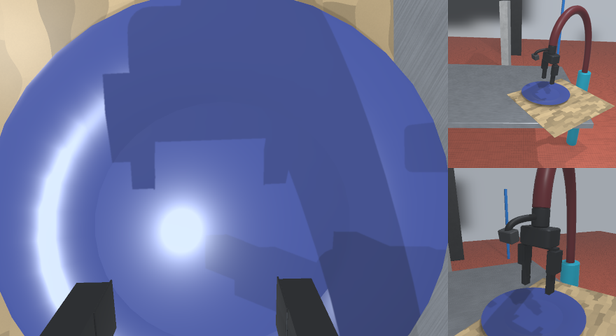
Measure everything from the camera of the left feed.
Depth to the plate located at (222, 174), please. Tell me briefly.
About 21.6 centimeters from the camera.
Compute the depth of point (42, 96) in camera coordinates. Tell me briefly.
It's about 19.3 centimeters away.
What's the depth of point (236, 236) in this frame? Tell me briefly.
Close to 22.5 centimeters.
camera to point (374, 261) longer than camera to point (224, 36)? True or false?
True.
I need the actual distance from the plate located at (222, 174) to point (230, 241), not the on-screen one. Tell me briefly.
About 4.3 centimeters apart.
